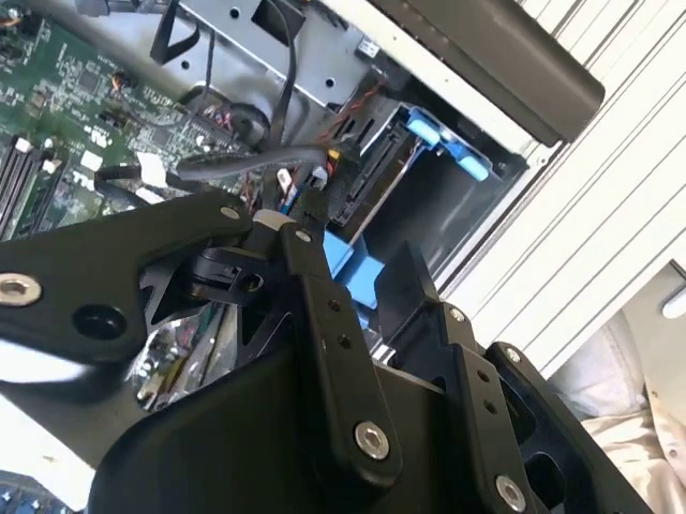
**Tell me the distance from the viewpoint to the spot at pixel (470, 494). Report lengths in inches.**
2.7 in

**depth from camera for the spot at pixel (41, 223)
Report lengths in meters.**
0.336 m

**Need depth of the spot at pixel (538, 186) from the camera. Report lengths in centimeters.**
38.4 cm

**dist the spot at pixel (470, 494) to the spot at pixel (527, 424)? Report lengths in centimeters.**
4.5 cm

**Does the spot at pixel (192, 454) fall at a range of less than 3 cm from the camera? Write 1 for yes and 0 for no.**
0

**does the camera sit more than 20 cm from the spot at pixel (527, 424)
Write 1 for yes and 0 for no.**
0

